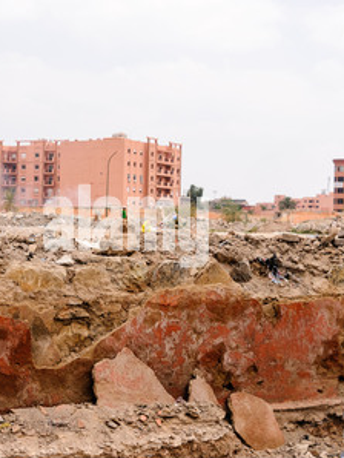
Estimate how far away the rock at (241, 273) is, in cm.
639.1
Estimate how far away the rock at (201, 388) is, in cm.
555.5
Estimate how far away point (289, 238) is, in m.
7.75
